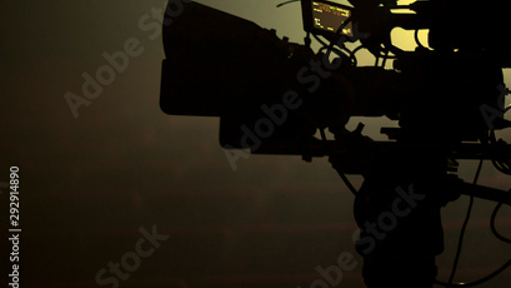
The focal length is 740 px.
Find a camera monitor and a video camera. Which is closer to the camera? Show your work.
Camera monitor: pixel (327, 18), depth ≈ 132.8 cm
Video camera: pixel (332, 75), depth ≈ 119.6 cm
Compare the depths: 119.6 < 132.8
Answer: video camera
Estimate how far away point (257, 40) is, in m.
1.20
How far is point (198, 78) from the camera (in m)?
1.16
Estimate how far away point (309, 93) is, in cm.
121.0
